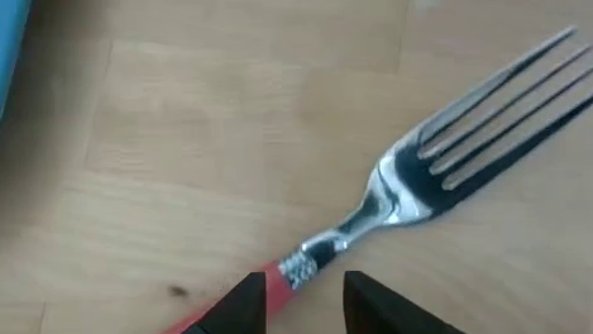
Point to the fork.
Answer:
(412, 189)
